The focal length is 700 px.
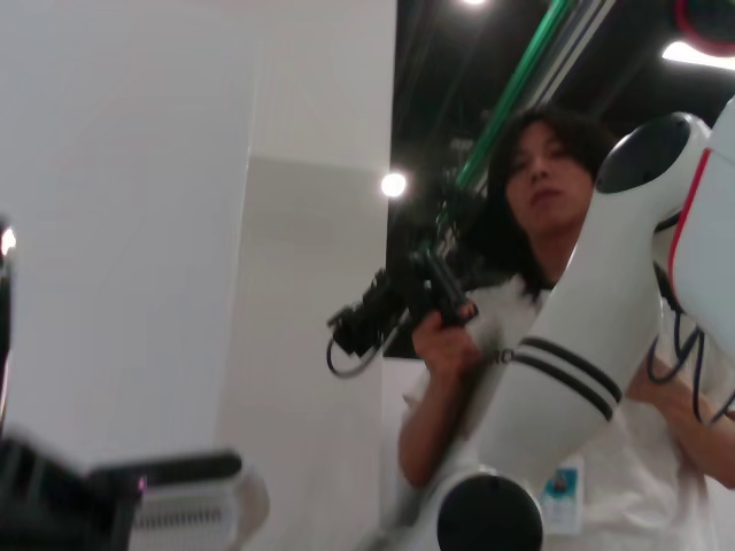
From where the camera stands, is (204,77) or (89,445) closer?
(89,445)

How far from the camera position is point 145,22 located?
38.93 inches

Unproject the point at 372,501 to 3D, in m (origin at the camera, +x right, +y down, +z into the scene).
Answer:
(0.029, 0.514, 1.621)

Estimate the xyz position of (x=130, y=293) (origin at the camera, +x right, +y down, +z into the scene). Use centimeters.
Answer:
(-26.9, 1.7, 82.3)

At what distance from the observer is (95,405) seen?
760 mm

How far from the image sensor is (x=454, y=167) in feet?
20.123

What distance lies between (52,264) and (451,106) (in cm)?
497.2

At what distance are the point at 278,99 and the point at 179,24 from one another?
3.785 ft

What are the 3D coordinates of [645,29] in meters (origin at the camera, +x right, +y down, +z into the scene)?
(1.521, -1.330, 3.760)

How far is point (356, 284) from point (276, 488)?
583 millimetres

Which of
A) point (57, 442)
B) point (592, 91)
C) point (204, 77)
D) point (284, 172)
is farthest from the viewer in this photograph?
point (592, 91)

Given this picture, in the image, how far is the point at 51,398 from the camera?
749 mm

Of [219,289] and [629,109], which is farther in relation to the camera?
[629,109]

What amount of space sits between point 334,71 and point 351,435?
1.197 metres

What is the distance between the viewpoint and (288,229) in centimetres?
192.5

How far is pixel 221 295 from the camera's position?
33.74 inches

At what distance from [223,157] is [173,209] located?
10.5cm

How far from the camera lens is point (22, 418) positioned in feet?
2.407

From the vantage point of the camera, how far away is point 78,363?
0.773 metres

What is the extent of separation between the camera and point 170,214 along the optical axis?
0.880m

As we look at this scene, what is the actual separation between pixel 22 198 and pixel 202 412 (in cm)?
33.2

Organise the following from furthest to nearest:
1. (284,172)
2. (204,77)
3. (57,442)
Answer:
(284,172)
(204,77)
(57,442)

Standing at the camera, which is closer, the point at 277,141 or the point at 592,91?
the point at 277,141
